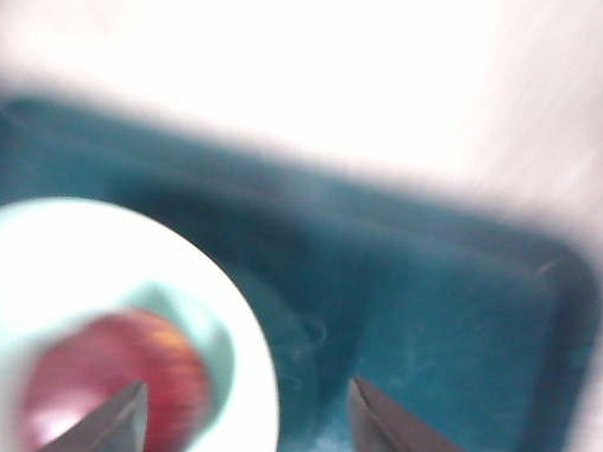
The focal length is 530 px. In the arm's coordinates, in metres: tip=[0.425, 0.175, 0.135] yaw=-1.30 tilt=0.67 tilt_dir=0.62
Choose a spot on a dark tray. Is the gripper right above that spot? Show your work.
Dark tray: at (465, 312)
Where the gripper would land: (309, 402)
Offset right in the image ≈ 0.061 m
Offset up in the image ≈ 0.035 m
Image right, in the arm's axes = (cos(yaw), sin(yaw)) = (cos(-1.30), sin(-1.30)) = (0.267, -0.964)
Image up, in the arm's axes = (-sin(yaw), cos(yaw)) = (0.964, 0.267)
Move = offset right × image right + offset up × image up = 0.061 × (0.267, -0.964) + 0.035 × (0.964, 0.267) = (0.050, -0.049) m
Target = tip + move = (0.425, 0.175) + (0.050, -0.049) = (0.475, 0.126) m
Distance to move = √(0.050² + (-0.049)²) = 0.070 m
Lined up (within 0.02 m)? 0.070 ≥ 0.02, so no
